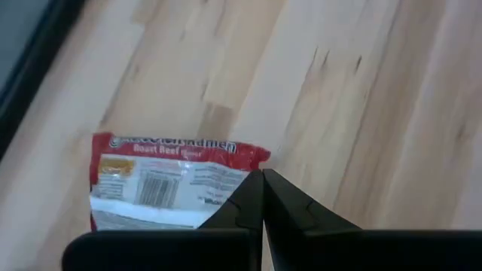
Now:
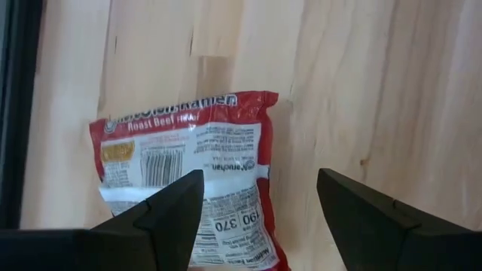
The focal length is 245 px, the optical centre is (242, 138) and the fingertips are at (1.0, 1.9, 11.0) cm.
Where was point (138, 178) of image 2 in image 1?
[133, 195]
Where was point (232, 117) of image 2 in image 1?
[229, 161]
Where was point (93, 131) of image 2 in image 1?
[95, 142]
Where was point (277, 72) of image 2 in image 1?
[270, 133]
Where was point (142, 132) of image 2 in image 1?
[146, 155]
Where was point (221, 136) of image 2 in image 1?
[217, 175]
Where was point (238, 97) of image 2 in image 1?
[237, 146]
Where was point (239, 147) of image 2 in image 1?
[229, 188]
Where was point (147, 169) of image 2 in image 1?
[143, 188]
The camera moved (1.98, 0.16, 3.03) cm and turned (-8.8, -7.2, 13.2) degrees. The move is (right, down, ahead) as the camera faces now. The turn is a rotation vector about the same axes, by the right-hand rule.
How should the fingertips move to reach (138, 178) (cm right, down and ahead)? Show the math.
In image 1: (133, 195)
Lens distortion: small
Corrected for the turn = (133, 195) rotated by (8.8, 7.2, -13.2) degrees = (181, 173)
Disparity in x = 181 − 138 = 43 px
Pixels from centre = 181 − 242 = -61 px
Depth = (focal length × move right − pixels from centre × move ahead) / disparity = (245 × 1.98 − (-61) × 3.03) / 43 = (485.1 − (-184.83)) / 43 = 669.93 / 43 = 15.6 cm
Right of the camera = (x − centre x) × depth / focal length = (138 − 242) × 15.6 / 245 = -6.6 cm
Down from the camera = (y − centre y) × depth / focal length = (178 − 138) × 15.6 / 245 = 2.5 cm
Offset = (right, down, depth) − fingertips = (-6.6, 2.5, 15.6) − (1.0, 1.9, 11.0) = (-7.6, 0.6, 4.6) cm
Between the fingers? no
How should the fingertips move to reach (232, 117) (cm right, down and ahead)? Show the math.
In image 1: (229, 161)
Lens distortion: small
Corrected for the turn = (229, 161) rotated by (8.8, 7.2, -13.2) degrees = (261, 122)
Disparity in x = 261 − 232 = 29 px
Pixels from centre = 261 − 242 = 19 px
Depth = (focal length × move right − pixels from centre × move ahead) / disparity = (245 × 1.98 − 19 × 3.03) / 29 = (485.1 − 57.57) / 29 = 427.53 / 29 = 14.7 cm
Right of the camera = (x − centre x) × depth / focal length = (232 − 242) × 14.7 / 245 = -0.6 cm
Down from the camera = (y − centre y) × depth / focal length = (117 − 138) × 14.7 / 245 = -1.3 cm
Offset = (right, down, depth) − fingertips = (-0.6, -1.3, 14.7) − (1.0, 1.9, 11.0) = (-1.6, -3.2, 3.7) cm
Between the fingers? no
